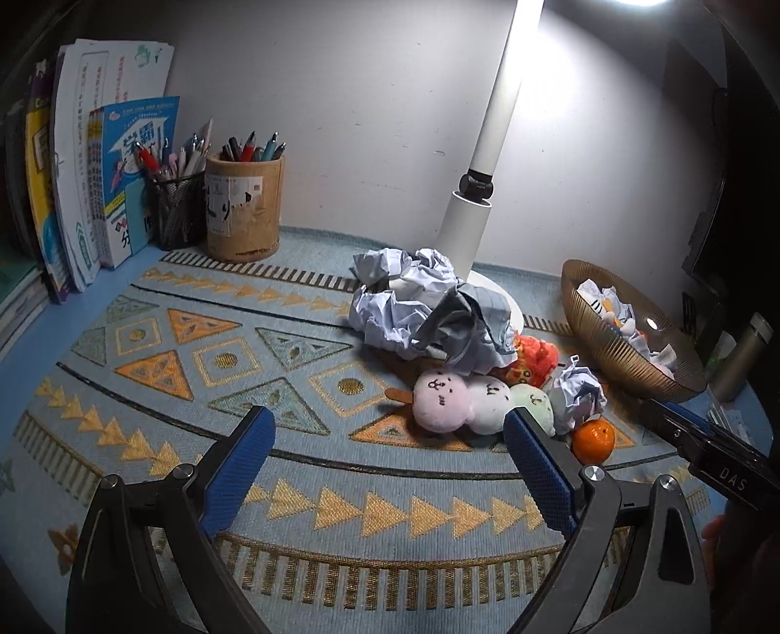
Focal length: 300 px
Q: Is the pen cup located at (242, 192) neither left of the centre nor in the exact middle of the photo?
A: No.
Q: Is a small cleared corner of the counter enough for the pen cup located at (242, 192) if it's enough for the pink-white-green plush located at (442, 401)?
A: No.
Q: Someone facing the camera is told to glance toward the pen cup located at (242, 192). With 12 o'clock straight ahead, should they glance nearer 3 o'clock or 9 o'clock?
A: 3 o'clock.
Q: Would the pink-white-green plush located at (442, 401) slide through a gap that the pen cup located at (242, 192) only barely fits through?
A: Yes.
